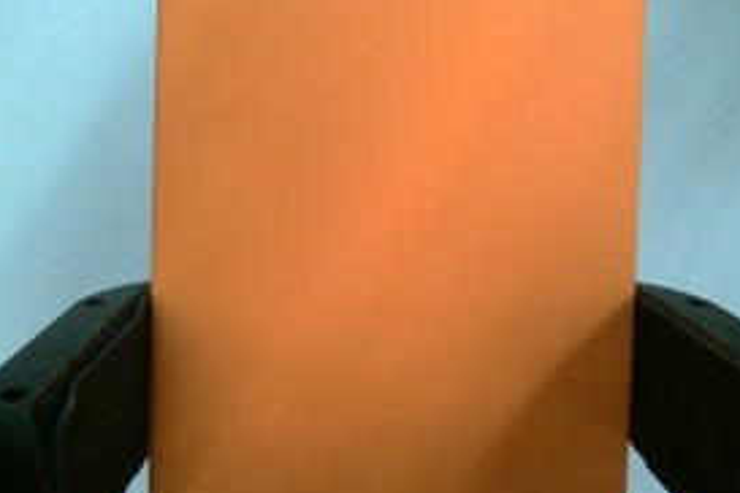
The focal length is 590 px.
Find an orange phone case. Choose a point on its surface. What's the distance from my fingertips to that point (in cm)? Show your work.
Where the fingertips would meet: pixel (402, 327), depth ≈ 11.2 cm
Orange phone case: pixel (394, 158), depth ≈ 8.4 cm
Ahead = object depth - fingertip depth = 8.4 - 11.2 = -2.8 cm
Right of the fingertips ≈ -0.4 cm
Down from the fingertips ≈ -2.5 cm
Total distance = √(ahead² + right² + down²) = √((-2.8)² + (-0.4)² + (-2.5)²) = 3.8 cm
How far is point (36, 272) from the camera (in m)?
0.206
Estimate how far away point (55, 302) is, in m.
0.207
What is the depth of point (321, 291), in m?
0.084
